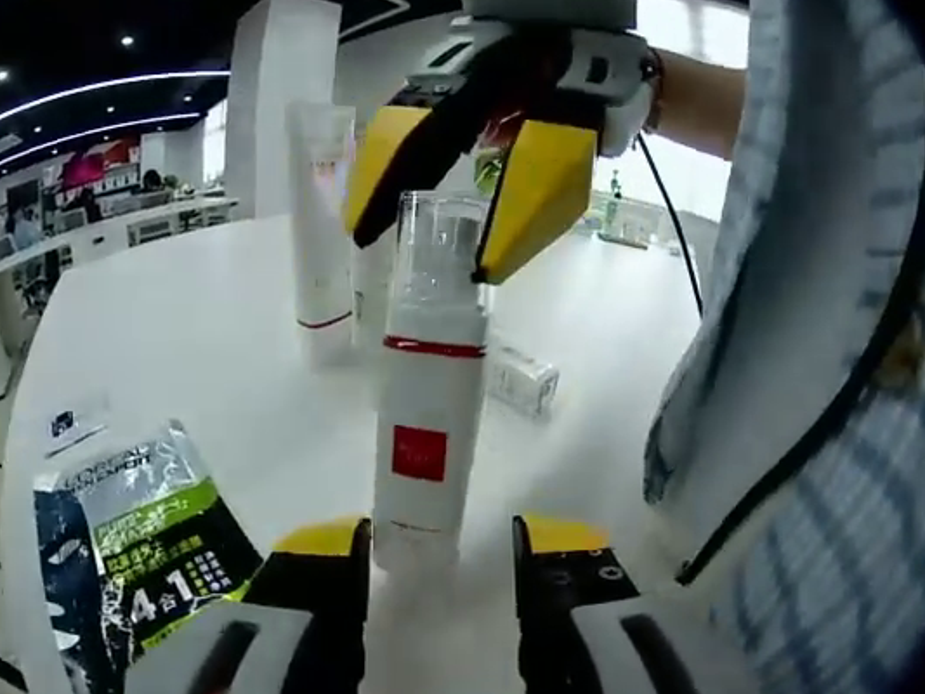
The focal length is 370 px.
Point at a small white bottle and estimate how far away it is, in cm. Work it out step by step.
Position in the image: (436, 344)
Edges: (383, 380), (483, 387)
Size in pixels = √((483 − 383)² + (387 − 380)²) = 100 px
True size ≈ 2.6 cm
Depth = focal length × true size / size in pixels = 370 × 2.6 / 100 = 9.6 cm
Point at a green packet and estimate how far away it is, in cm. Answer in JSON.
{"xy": [172, 549], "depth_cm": 11.1}
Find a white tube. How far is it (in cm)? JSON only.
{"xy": [320, 129], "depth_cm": 19.3}
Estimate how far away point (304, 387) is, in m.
0.234
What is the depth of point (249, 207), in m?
2.331
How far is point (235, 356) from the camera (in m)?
0.260
